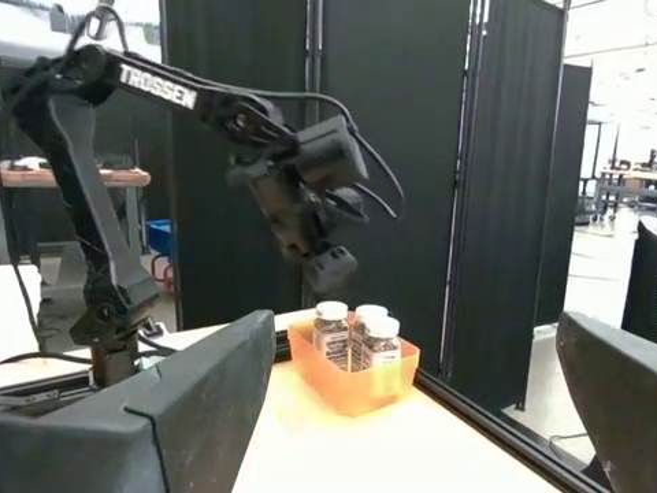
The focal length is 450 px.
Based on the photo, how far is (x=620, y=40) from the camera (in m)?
4.405

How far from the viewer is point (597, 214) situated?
4.439 m

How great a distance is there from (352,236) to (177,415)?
137.3cm

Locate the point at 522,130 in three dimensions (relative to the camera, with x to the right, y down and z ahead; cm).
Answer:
(74.1, -44.2, 162.6)

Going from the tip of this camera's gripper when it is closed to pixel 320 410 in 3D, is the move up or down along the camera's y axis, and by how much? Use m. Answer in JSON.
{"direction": "down", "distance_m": 0.194}

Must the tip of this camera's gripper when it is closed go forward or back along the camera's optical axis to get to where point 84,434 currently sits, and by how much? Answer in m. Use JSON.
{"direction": "back", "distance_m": 0.059}

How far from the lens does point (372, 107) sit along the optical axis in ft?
4.508

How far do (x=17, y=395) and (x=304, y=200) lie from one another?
0.432 metres

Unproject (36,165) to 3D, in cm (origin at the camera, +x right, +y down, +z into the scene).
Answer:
(-145.3, -40.7, 235.6)

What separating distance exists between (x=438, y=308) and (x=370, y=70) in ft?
2.879

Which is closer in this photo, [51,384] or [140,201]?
[51,384]

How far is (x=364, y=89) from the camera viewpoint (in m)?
1.354

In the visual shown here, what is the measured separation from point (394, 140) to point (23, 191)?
204.4 centimetres

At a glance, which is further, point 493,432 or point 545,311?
point 545,311

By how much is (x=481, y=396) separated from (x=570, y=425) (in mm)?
456

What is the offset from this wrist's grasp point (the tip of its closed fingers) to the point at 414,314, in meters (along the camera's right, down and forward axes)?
(0.296, 0.230, 1.498)

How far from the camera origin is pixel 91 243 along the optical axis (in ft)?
1.856

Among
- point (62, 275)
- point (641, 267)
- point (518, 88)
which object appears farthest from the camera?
point (62, 275)

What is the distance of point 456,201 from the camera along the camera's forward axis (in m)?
1.567

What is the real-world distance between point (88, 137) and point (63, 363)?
34.0cm

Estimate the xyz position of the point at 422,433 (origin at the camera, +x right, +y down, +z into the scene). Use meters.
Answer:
(0.115, 0.228, 0.528)

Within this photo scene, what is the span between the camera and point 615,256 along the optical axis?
13.132 feet

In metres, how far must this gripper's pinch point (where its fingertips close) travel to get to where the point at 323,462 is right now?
0.435

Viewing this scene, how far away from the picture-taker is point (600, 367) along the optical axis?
0.266 ft

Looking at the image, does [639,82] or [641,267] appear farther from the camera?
[639,82]

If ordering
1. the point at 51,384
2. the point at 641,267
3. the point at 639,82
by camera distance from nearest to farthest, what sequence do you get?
the point at 51,384 < the point at 641,267 < the point at 639,82

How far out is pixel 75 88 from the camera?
1.739 feet
